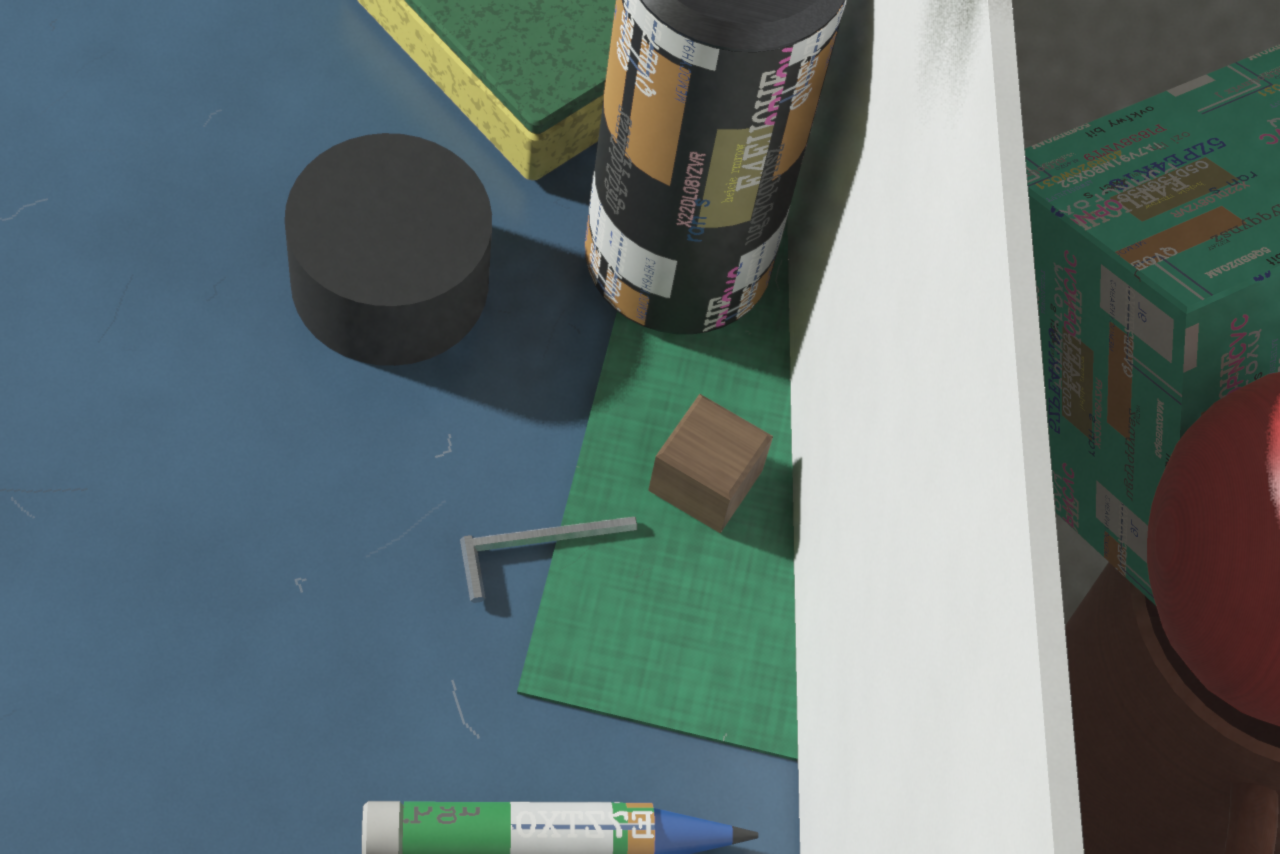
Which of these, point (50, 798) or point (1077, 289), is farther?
point (50, 798)

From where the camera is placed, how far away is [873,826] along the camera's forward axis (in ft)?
1.445

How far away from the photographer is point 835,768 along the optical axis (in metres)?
0.489

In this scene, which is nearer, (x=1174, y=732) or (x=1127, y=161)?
(x=1127, y=161)

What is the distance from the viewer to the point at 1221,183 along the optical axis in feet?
1.376

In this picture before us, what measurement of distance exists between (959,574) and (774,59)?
159mm

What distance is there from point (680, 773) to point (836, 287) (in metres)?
0.127

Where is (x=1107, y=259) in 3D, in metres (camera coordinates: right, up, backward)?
(0.089, 0.032, -0.408)

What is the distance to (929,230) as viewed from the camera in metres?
0.418

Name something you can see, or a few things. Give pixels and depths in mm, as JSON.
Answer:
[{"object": "marker", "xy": [538, 829], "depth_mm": 514}, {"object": "hex key", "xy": [530, 538], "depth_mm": 561}]

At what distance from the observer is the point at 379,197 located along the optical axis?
575 mm

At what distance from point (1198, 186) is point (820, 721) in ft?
0.536

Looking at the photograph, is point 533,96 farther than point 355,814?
Yes

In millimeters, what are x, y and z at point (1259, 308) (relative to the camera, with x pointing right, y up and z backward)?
(115, 22, -400)

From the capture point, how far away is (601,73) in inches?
23.68

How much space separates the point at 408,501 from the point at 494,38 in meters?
0.135

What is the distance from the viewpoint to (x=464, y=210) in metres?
0.576

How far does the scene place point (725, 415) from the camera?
22.12 inches
